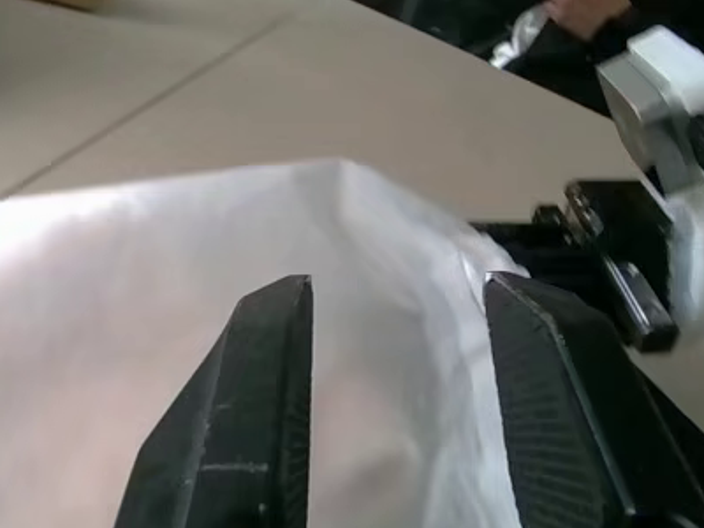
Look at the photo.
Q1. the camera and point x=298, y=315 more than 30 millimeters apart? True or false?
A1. True.

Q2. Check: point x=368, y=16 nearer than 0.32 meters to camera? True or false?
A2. False.

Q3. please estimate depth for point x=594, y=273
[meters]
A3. It's 0.23 meters away.

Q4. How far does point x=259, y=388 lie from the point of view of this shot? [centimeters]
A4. About 7 centimeters.

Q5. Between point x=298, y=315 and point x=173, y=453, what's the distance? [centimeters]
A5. I get 2 centimeters.

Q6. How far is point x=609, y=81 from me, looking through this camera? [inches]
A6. Maybe 8 inches.

